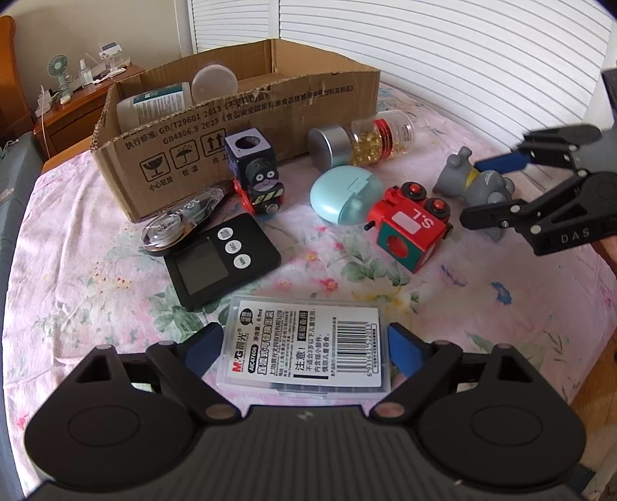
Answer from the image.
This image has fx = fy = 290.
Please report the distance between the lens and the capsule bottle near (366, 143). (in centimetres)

22.1 cm

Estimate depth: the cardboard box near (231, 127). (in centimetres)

19.4 cm

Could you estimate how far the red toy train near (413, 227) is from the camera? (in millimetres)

169 mm

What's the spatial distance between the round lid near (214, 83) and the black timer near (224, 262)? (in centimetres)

23.3 cm

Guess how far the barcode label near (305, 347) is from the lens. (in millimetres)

145 mm

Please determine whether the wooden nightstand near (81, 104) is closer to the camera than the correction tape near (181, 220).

no

